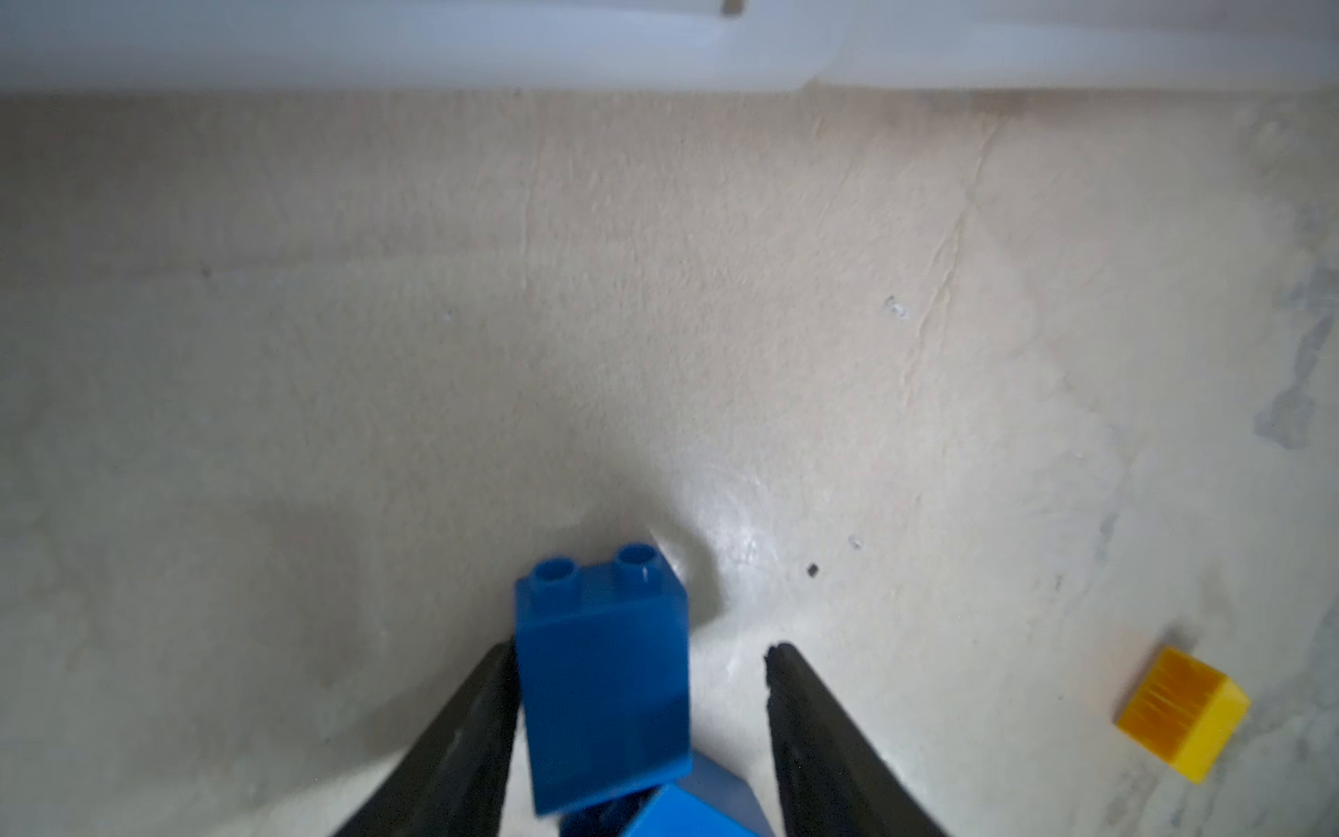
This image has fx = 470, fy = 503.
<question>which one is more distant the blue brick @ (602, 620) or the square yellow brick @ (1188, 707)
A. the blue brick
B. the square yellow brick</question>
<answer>B. the square yellow brick</answer>
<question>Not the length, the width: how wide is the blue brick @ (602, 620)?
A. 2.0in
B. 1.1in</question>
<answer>B. 1.1in</answer>
